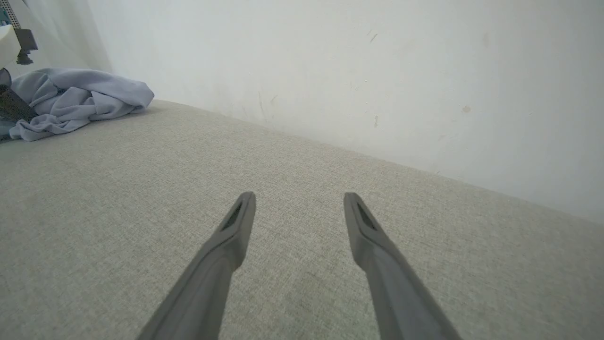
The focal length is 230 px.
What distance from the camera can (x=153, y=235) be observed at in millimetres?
152

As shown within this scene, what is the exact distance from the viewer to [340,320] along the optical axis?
112mm

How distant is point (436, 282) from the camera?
131 mm

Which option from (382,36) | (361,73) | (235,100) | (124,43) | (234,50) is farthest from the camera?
(124,43)

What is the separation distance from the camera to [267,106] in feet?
1.770

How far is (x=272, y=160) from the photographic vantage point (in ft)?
0.817

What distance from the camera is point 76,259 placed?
13.5 centimetres

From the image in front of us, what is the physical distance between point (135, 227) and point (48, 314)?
0.061 metres

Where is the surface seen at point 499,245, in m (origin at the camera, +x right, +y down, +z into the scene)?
(0.139, 0.054, 0.159)

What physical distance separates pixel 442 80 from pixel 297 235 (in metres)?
0.319

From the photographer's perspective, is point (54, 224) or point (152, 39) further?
point (152, 39)

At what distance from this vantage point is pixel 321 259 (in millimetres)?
141

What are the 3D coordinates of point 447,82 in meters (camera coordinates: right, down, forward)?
(0.210, -0.123, 0.328)

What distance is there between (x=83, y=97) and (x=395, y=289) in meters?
0.440

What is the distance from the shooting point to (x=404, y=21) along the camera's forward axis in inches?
12.64

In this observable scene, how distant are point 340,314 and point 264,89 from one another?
486 mm

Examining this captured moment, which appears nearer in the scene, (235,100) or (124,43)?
(235,100)

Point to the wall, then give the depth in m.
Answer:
(377,71), 0.373 m
